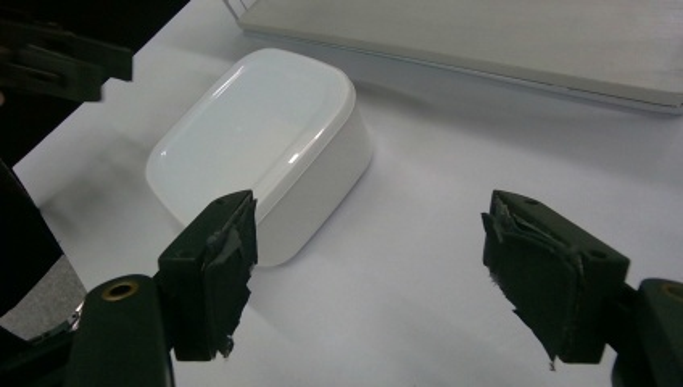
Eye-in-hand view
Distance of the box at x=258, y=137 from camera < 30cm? yes
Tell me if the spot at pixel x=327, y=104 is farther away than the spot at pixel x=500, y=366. yes
